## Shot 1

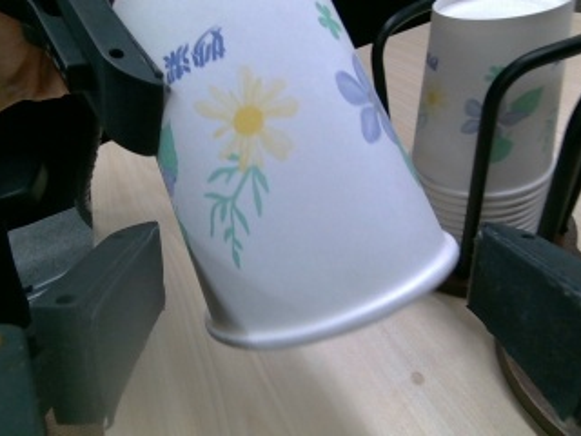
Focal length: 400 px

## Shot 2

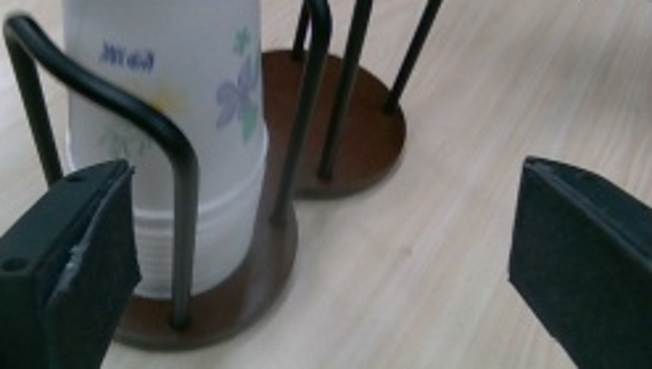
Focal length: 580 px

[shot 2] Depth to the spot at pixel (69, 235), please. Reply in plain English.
By my estimate, the spot at pixel (69, 235) is 7.3 centimetres from the camera.

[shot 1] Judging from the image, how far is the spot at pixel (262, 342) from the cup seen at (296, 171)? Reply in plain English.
The distance separating the spot at pixel (262, 342) and the cup seen at (296, 171) is roughly 4.1 centimetres.

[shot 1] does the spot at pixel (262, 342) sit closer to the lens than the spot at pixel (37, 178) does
Yes

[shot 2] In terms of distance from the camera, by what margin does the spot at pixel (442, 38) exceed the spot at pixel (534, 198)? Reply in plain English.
The depth of the spot at pixel (442, 38) exceeds that of the spot at pixel (534, 198) by 30.2 centimetres.

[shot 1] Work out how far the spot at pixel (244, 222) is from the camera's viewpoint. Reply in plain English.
The distance from the camera to the spot at pixel (244, 222) is 9.1 centimetres.

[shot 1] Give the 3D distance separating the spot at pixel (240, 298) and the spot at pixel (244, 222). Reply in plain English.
The straight-line distance between the spot at pixel (240, 298) and the spot at pixel (244, 222) is 1.9 centimetres.

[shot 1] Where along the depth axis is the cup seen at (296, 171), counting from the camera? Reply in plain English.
The distance from the camera to the cup seen at (296, 171) comes out to 8.8 centimetres.

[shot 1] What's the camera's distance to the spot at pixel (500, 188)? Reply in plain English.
The distance from the camera to the spot at pixel (500, 188) is 18.9 centimetres.

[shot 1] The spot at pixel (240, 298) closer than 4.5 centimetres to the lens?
No

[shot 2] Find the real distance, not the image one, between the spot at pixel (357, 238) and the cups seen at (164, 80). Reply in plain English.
The real-world distance between the spot at pixel (357, 238) and the cups seen at (164, 80) is approximately 15.1 centimetres.

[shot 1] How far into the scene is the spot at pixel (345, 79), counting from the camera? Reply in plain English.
The distance from the camera to the spot at pixel (345, 79) comes out to 9.4 centimetres.

